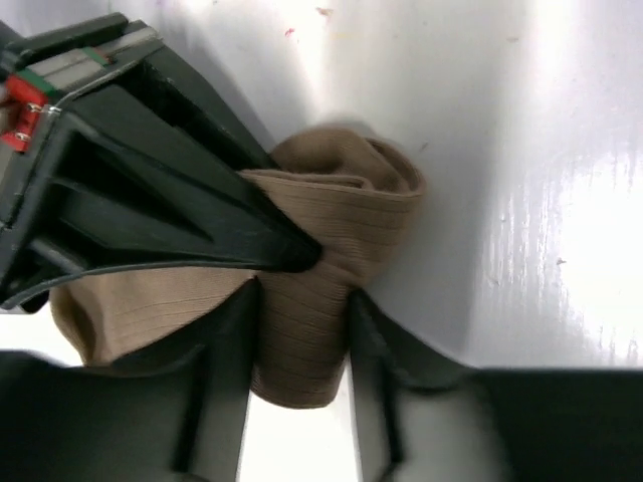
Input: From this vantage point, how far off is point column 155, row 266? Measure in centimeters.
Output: approximately 12.8 cm
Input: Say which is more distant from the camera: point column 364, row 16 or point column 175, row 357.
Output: point column 364, row 16
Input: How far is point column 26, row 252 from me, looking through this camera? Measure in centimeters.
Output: approximately 12.8 cm
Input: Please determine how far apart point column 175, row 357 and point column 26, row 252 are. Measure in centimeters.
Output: approximately 8.9 cm
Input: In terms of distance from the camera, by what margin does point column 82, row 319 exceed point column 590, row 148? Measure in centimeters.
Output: approximately 8.8 cm
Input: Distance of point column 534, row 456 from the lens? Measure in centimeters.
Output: approximately 3.0 cm
